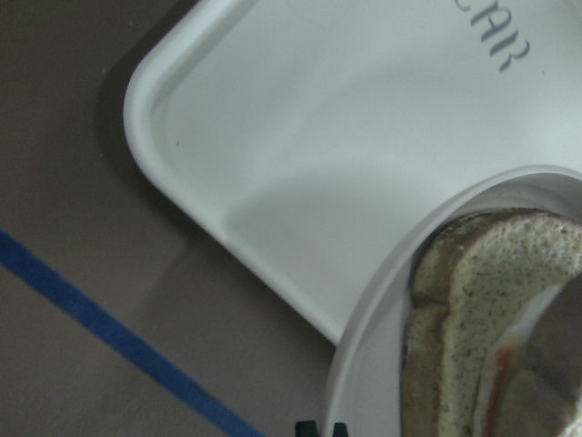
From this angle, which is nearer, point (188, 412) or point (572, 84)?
point (188, 412)

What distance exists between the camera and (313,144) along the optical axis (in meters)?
0.213

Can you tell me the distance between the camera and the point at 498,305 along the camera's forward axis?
0.533ft

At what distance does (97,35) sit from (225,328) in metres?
0.142

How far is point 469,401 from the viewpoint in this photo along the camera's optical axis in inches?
6.21

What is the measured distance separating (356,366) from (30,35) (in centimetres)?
18.2

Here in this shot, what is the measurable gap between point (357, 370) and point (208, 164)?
0.364 feet

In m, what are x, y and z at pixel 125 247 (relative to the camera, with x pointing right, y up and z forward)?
(-0.073, -0.012, 0.187)

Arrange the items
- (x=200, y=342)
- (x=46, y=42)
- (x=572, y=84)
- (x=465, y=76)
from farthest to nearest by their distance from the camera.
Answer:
(x=572, y=84)
(x=465, y=76)
(x=200, y=342)
(x=46, y=42)

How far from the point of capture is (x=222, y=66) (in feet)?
0.645

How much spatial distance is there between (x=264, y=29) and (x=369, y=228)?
0.113 m

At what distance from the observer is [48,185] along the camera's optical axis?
0.572ft

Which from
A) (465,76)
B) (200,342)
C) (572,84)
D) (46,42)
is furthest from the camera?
(572,84)

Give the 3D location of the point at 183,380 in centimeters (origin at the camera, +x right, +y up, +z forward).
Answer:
(-5.1, -7.5, 20.0)

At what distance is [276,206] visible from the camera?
0.689ft

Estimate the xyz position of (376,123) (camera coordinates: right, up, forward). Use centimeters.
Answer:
(4.5, 5.1, 22.3)

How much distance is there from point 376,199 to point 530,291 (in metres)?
0.088

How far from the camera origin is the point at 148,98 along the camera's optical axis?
7.21 inches

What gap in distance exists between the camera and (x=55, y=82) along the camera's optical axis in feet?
0.569

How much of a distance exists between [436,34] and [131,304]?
0.209 metres

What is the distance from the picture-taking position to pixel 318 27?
21.0cm

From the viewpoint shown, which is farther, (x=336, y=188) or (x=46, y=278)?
(x=336, y=188)

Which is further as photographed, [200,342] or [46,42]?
[200,342]
